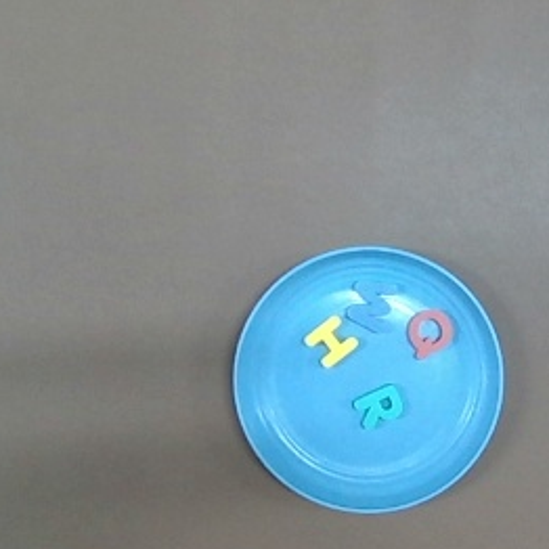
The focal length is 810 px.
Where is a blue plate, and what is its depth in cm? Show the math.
Position in the image: (369, 357)
Endpoints: (233, 380), (501, 380)
Size in pixels = 501 - 233 = 268 px
Real size ≈ 19.7 cm
Depth = focal length · real size / size in pixels = 810 · 19.7 / 268 = 59.5 cm
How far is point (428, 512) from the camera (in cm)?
62.5
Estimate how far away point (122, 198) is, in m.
0.609
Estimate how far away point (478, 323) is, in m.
0.599
